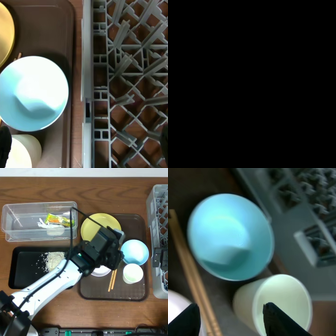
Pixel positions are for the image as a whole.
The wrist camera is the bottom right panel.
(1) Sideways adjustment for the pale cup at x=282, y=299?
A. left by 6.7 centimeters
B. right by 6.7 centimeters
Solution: B.
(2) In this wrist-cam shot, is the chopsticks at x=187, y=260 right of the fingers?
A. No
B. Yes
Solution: A.
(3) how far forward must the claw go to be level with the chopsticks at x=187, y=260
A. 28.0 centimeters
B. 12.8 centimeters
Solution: B.
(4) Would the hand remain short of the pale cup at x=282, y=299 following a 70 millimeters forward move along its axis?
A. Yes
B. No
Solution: A.
